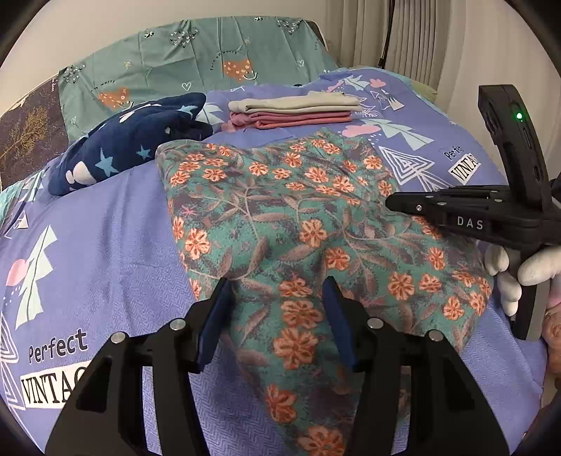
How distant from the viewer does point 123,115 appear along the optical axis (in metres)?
0.28

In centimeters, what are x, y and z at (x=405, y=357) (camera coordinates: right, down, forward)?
(4.8, 4.9, 6.0)

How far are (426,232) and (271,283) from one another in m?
0.12

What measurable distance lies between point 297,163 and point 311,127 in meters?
0.17

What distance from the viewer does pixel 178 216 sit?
0.14m

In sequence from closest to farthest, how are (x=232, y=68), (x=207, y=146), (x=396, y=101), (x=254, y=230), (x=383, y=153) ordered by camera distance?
(x=254, y=230)
(x=207, y=146)
(x=383, y=153)
(x=396, y=101)
(x=232, y=68)

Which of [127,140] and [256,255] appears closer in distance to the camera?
[256,255]

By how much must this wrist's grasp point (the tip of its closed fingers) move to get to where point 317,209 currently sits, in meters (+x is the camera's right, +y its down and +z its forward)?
(0.027, -0.048, 0.016)

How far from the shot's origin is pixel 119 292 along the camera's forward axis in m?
0.12

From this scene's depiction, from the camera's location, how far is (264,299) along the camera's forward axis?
0.11 m

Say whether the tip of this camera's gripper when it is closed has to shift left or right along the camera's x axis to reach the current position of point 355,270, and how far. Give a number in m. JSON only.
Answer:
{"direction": "right", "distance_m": 0.044}

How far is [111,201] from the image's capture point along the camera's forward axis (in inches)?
7.83

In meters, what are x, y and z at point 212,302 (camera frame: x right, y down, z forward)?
(-0.030, 0.033, 0.090)

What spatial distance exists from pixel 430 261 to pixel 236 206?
13.7cm

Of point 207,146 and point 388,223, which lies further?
point 207,146

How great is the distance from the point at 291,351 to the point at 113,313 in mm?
127

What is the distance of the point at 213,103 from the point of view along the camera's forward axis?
50.8 centimetres

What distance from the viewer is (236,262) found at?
116 millimetres

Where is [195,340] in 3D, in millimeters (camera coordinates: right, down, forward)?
(-31, 42, 69)

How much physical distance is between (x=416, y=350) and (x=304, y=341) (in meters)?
0.05

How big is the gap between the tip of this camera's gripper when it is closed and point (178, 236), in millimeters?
74

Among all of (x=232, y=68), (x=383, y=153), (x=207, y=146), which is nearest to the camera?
(x=207, y=146)

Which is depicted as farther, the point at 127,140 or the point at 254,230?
the point at 127,140

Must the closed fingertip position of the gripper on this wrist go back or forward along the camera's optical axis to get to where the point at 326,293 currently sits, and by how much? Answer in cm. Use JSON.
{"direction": "back", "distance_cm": 2.7}

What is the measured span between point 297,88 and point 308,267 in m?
0.78

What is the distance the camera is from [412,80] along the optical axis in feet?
2.17

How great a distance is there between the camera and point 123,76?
56.6cm
